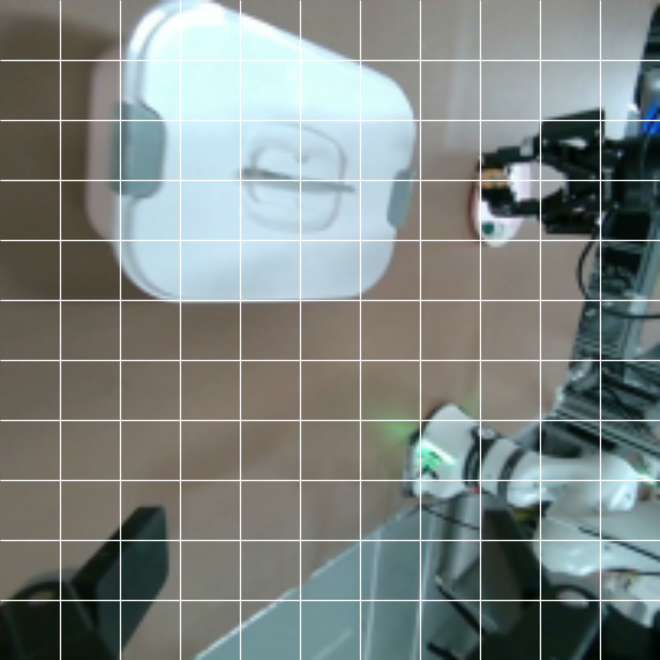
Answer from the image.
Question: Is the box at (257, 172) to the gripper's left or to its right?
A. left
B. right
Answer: A

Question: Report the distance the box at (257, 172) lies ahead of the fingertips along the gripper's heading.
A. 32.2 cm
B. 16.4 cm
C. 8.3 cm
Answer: A

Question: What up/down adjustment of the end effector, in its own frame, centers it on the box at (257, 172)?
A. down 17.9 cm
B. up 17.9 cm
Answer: B

